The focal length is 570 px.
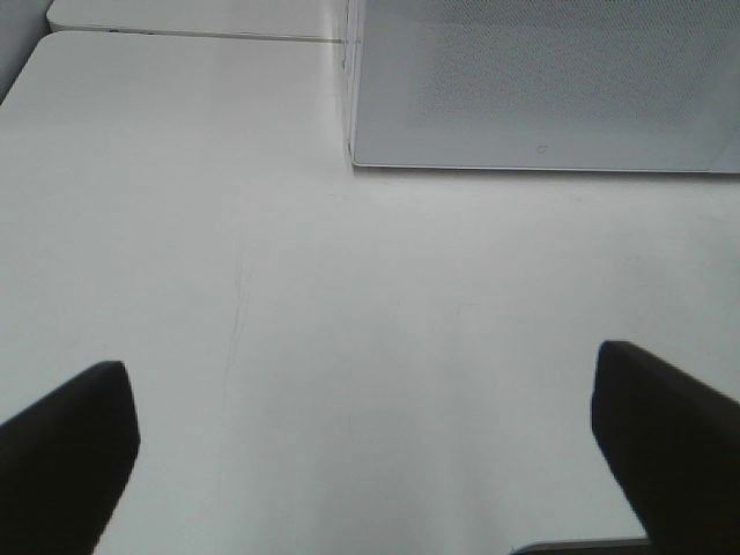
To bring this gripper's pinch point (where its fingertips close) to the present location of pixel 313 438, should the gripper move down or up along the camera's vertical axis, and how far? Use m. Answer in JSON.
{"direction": "down", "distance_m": 0.096}

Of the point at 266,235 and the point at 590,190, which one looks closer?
the point at 266,235

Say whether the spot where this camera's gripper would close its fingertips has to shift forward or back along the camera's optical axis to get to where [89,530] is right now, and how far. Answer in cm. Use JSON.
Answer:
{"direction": "back", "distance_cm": 1.8}

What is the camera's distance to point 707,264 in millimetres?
523

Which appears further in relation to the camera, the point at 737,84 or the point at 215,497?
the point at 737,84

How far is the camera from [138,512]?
1.165ft

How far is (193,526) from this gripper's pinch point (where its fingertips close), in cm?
28.9

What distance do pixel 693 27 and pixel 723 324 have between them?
24.7 cm

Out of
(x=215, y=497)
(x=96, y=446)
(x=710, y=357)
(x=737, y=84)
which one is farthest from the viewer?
(x=737, y=84)

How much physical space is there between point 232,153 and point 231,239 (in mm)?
117

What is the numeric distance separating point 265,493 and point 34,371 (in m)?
0.19

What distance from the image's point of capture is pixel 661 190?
585 mm

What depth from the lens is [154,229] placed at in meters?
0.51

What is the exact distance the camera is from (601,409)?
0.392 ft

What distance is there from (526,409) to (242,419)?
0.20 meters

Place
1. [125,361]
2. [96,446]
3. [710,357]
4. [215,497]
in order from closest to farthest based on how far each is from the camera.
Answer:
[96,446] < [215,497] < [125,361] < [710,357]

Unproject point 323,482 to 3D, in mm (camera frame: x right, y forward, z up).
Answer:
(-29, 374, -150)

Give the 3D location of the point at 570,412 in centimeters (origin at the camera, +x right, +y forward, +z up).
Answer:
(14.8, 42.0, -11.7)

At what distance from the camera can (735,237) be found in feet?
1.80

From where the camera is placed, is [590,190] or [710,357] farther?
[590,190]

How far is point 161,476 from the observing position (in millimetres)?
370

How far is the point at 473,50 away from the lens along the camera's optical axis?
474 mm

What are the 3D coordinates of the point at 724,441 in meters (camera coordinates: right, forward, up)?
(0.051, 0.082, -0.027)

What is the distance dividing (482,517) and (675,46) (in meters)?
0.41

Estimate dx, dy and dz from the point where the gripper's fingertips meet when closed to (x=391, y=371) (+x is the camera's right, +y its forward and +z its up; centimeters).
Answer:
(1.8, 30.9, -5.8)

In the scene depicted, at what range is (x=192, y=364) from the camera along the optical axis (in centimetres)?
42.2

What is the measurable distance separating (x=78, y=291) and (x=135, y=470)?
0.16 m
